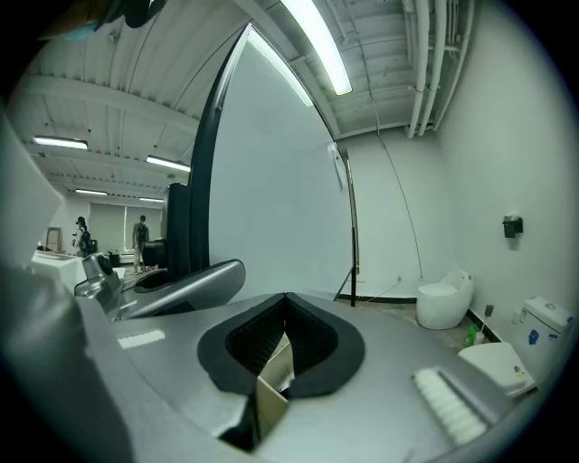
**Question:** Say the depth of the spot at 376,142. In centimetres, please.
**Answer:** approximately 161.0 centimetres

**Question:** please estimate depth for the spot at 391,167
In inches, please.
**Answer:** approximately 59.9 inches

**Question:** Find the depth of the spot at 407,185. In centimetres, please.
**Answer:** approximately 140.4 centimetres

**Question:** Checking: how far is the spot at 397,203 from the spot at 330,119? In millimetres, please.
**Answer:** approximately 1384 millimetres

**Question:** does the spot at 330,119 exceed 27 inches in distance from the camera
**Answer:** yes

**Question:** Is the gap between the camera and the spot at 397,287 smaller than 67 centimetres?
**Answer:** no

